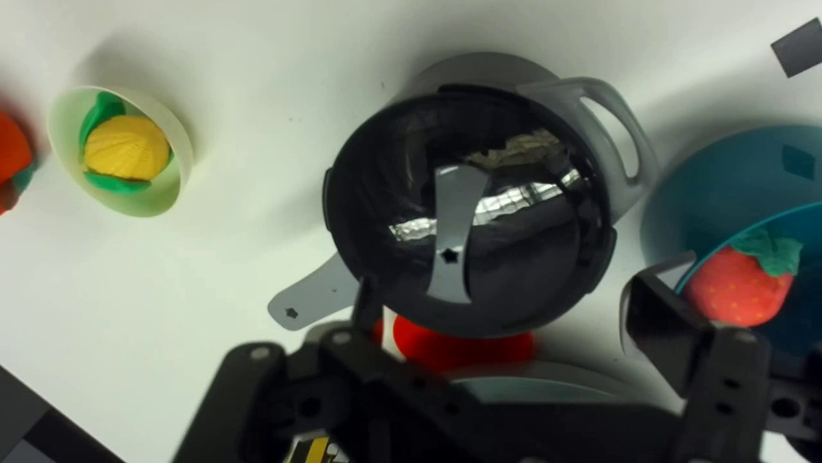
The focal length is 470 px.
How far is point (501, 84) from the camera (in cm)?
16.0
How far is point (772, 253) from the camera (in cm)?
21.2
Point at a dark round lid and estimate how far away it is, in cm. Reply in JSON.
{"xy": [533, 257], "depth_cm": 17.9}
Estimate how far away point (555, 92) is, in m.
0.156
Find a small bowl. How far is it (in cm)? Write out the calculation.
Pixel: (183, 151)
Edges: (50, 113), (187, 181)
Apparent size = √((187 − 50)² + (181 − 113)²) = 153 px
True size ≈ 8.2 cm
Distance = focal length × true size / apparent size = 470 × 8.2 / 153 = 25.2 cm
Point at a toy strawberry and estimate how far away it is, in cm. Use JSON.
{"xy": [738, 283], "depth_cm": 21.3}
